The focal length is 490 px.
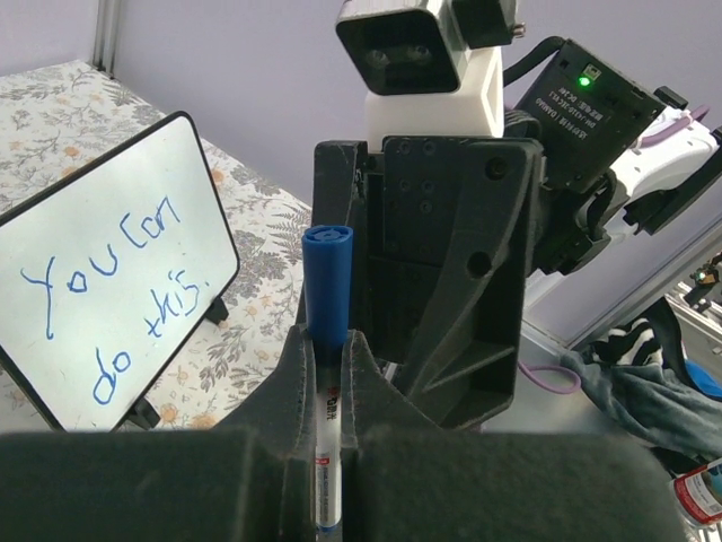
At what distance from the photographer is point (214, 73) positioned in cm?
85.1

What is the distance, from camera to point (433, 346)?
0.521ft

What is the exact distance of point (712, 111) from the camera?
0.642 metres

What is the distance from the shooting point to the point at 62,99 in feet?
2.457

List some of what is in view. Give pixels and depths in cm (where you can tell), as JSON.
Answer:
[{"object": "marker", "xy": [325, 390]}, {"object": "whiteboard", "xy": [142, 181], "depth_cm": 45.0}, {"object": "black box", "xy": [593, 108], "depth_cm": 22.0}]

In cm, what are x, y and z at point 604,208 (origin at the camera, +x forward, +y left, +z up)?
(29.2, -14.3, 3.7)

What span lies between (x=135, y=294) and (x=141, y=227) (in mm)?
63

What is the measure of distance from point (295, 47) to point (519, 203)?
0.722 metres

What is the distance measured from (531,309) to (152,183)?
66.8 cm

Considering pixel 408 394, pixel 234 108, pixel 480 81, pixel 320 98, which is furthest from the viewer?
pixel 234 108

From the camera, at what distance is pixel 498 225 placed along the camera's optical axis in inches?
6.42

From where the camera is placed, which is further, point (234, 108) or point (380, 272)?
point (234, 108)

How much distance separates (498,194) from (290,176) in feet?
2.551

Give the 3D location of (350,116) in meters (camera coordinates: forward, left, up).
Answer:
(0.811, 0.019, 0.257)

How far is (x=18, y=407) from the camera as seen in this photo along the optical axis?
1.382 feet

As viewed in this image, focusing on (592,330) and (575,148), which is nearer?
(575,148)

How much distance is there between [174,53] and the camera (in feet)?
2.804

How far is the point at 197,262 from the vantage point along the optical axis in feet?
1.751
